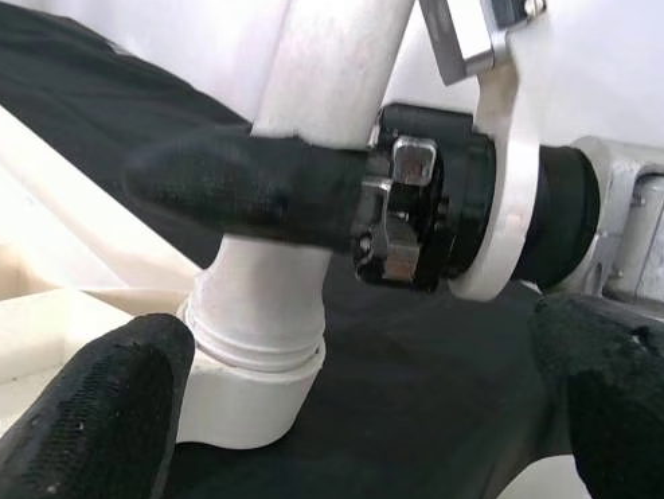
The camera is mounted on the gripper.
<question>Checking: how far is the socket collar located at x=243, y=389 from my camera right now? Tell me briefly.</question>
<answer>Depth: 18.9 centimetres.</answer>
<question>Checking: how far is point x=657, y=421 from my camera right now? Tell me briefly.</question>
<answer>Depth: 6.7 centimetres.</answer>
<question>Checking: how far is point x=145, y=369 from my camera right now? Tell me briefly.</question>
<answer>Depth: 7.8 centimetres.</answer>
<question>Checking: how far is point x=575, y=206 from my camera right now? Tell me briefly.</question>
<answer>Depth: 14.7 centimetres.</answer>
